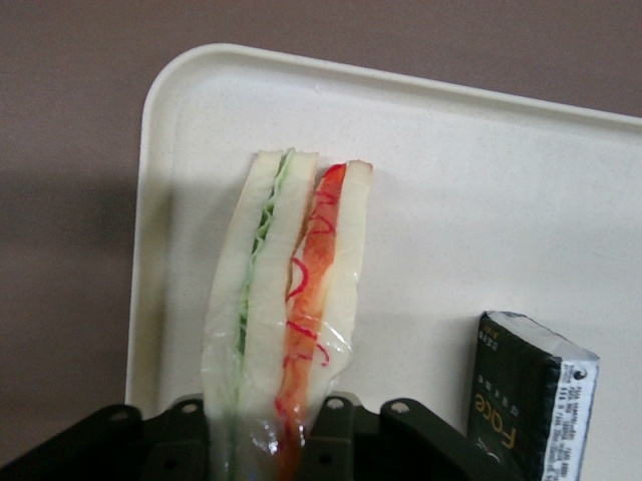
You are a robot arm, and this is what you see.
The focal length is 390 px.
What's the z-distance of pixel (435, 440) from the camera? approximately 9.8 cm
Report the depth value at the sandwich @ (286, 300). approximately 12.1 cm
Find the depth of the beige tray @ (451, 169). approximately 18.8 cm
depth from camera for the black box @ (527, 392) approximately 15.8 cm
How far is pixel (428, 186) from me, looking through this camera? approximately 18.8 cm
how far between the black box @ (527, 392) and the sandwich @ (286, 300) approximately 11.0 cm
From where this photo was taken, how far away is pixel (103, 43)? approximately 16.4 cm
